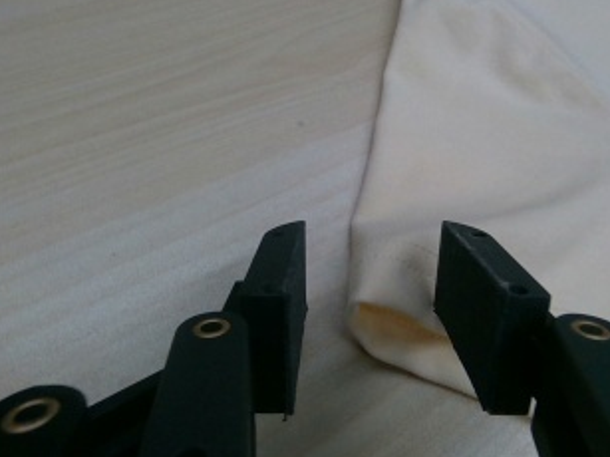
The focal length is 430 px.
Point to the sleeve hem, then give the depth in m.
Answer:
(392, 320), 0.118 m

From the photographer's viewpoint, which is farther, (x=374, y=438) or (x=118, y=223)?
(x=118, y=223)

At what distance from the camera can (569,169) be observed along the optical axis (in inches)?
5.96

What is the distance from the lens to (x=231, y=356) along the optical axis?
0.204ft

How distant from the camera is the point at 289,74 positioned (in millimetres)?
167

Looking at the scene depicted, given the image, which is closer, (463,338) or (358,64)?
(463,338)

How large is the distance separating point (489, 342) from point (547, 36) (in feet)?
0.582

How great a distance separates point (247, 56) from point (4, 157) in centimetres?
8.9

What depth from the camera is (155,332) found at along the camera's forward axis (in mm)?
116

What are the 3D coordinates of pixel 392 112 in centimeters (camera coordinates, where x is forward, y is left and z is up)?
(16.0, -3.3, 4.4)

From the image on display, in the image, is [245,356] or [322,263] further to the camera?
[322,263]

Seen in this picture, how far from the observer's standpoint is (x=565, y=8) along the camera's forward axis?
0.661 feet

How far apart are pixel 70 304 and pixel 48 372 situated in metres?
0.017

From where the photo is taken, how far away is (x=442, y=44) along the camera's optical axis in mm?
181

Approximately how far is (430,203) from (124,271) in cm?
9.5

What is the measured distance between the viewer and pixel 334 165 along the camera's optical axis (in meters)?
0.146

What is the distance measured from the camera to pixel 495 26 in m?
0.188

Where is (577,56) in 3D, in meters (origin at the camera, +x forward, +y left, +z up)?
(0.184, -0.122, 0.077)
